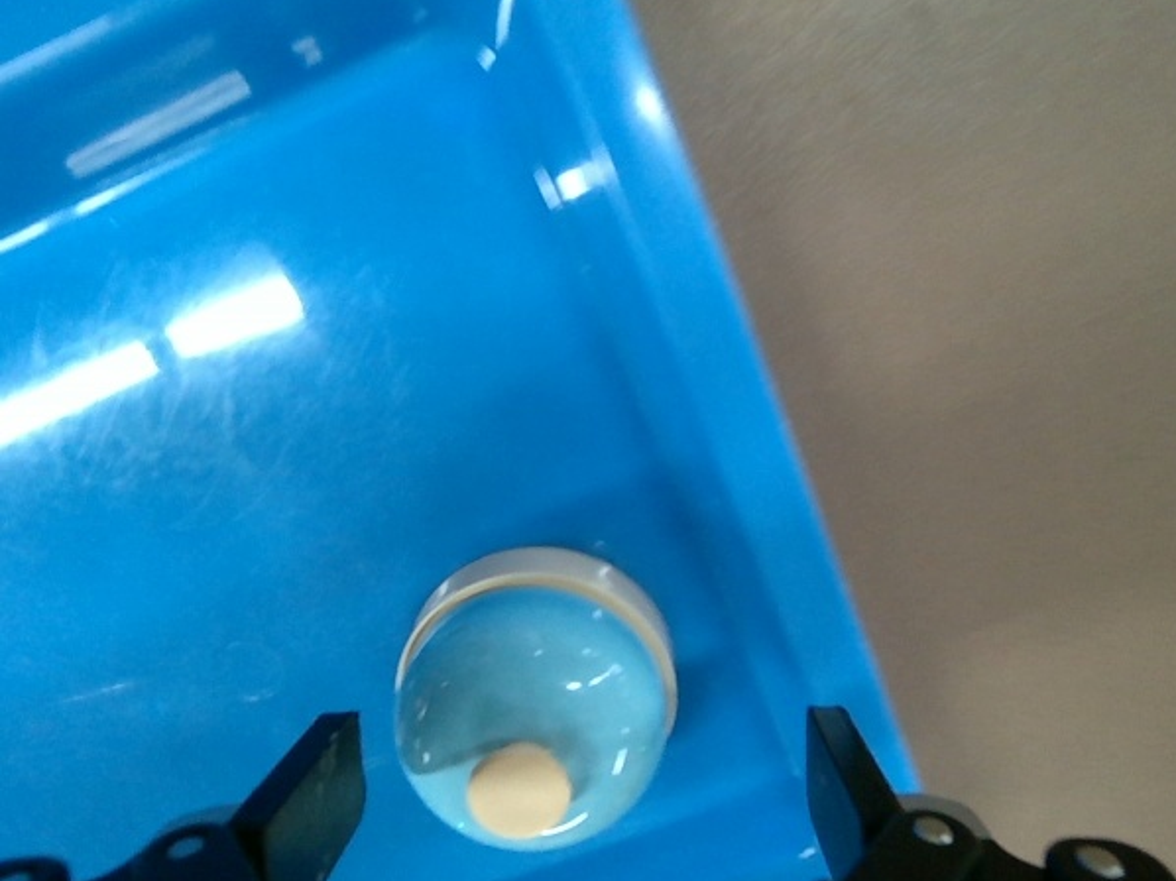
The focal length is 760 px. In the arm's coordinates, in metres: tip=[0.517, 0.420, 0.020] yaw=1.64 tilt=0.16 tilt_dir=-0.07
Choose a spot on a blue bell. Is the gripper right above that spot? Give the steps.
Blue bell: at (535, 691)
Where the gripper would land: (583, 724)
Error right in the image ≈ -0.008 m
Error up in the image ≈ 0.019 m
Image right, in the arm's axes = (cos(yaw), sin(yaw)) = (cos(1.64), sin(1.64)) = (-0.069, 0.998)
Image up, in the arm's axes = (-sin(yaw), cos(yaw)) = (-0.998, -0.069)
Move = error right × image right + error up × image up = -0.008 × (-0.069, 0.998) + 0.019 × (-0.998, -0.069) = (-0.018, -0.009) m
New position = tip + move = (0.517, 0.420) + (-0.018, -0.009) = (0.499, 0.411) m
Distance to move = √((-0.018)² + (-0.009)²) = 0.02012 m
Lined up (within 0.02 m)? 0.02012 ≥ 0.02, so no
